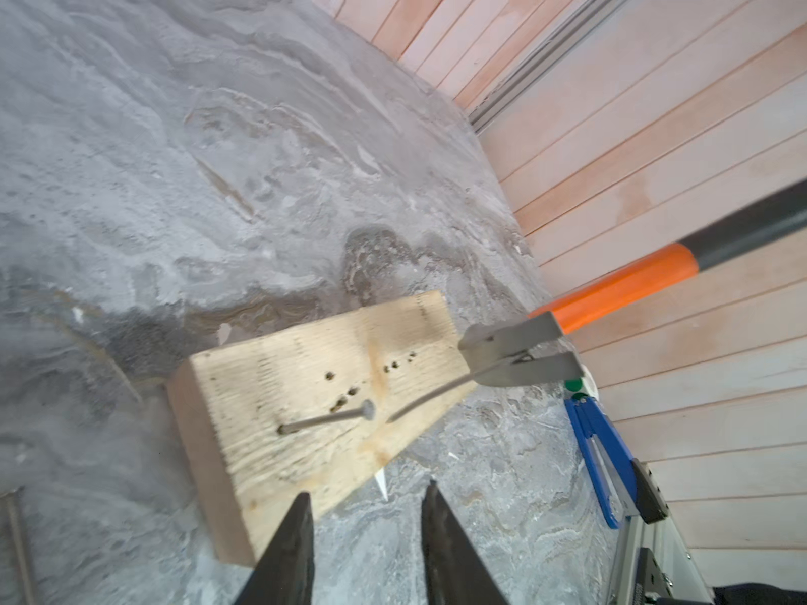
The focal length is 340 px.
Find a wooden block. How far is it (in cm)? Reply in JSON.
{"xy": [253, 385], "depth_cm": 14.4}
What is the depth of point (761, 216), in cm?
13.4
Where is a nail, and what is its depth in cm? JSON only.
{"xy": [368, 410], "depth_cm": 14.0}
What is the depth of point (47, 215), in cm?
15.2
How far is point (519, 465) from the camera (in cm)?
33.0
